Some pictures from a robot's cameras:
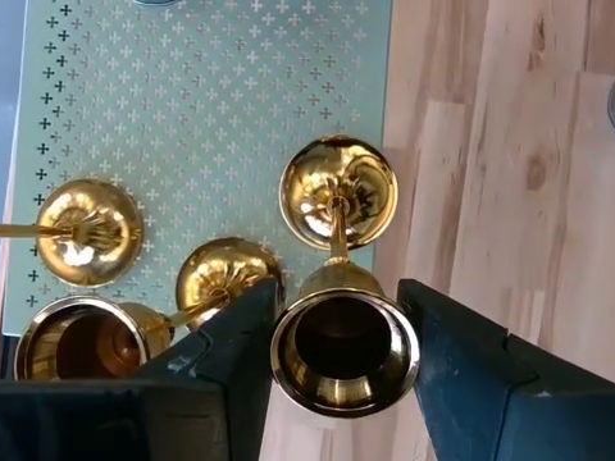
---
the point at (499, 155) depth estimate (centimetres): 39.8
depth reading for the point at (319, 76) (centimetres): 25.3
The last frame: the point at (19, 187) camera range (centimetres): 25.7
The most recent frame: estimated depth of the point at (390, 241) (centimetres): 40.2
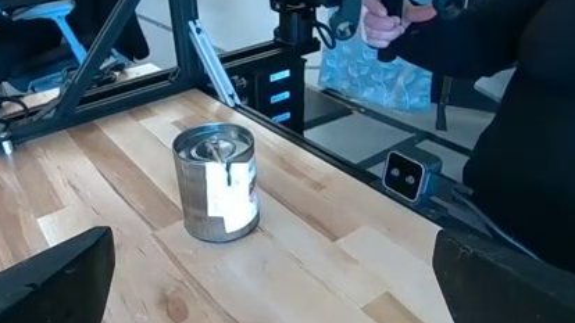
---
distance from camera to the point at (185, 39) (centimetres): 72.6
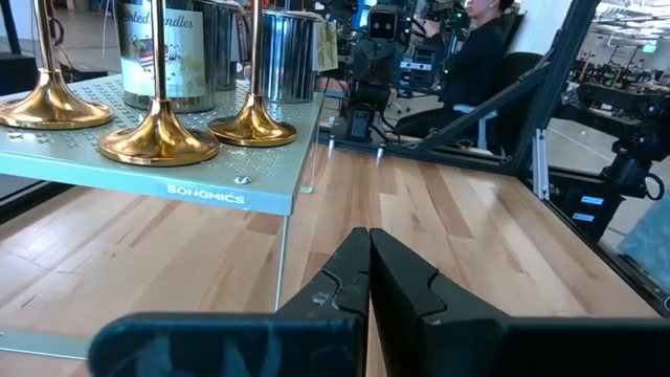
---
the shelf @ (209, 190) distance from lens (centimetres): 17.7
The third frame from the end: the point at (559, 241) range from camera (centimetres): 39.4
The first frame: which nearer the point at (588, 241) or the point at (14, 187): point at (14, 187)
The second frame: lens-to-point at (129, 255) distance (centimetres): 41.6
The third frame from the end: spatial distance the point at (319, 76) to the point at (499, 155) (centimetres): 22.9
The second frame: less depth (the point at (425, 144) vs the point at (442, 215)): point at (442, 215)
